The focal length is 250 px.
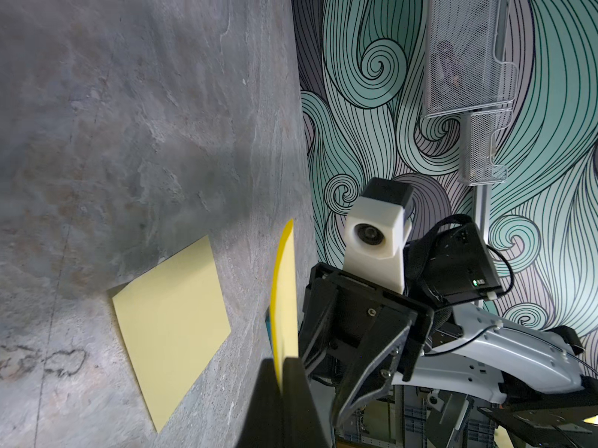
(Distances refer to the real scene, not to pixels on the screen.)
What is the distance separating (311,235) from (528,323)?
24.39 inches

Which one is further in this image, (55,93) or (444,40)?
(444,40)

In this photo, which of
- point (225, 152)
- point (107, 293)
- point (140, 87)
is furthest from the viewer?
point (225, 152)

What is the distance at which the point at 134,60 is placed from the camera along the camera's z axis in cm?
19.2

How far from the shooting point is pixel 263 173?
0.41 meters

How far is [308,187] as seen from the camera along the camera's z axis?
0.68 m

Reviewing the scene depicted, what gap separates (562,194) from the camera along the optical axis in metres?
0.62

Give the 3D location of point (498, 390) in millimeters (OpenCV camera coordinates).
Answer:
(302, 237, 402)

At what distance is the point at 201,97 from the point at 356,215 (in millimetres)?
210

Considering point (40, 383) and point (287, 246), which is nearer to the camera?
point (287, 246)

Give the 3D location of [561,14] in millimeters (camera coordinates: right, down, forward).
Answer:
(513, -388, 542)

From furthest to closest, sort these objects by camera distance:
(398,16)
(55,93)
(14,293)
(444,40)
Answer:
(398,16) → (444,40) → (55,93) → (14,293)

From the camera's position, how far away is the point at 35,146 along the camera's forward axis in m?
0.13

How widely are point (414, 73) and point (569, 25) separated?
0.27 meters

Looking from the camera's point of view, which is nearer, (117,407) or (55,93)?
(55,93)

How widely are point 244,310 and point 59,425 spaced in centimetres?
21.5

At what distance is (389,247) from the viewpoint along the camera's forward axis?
0.591 feet

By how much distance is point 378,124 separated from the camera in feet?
2.23

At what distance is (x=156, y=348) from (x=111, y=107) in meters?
0.18

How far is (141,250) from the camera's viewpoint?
190 mm

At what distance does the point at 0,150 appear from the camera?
11.7 centimetres

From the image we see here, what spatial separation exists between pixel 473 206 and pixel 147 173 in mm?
714

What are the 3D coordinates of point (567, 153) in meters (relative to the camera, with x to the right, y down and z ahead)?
(0.586, -0.145, 0.600)
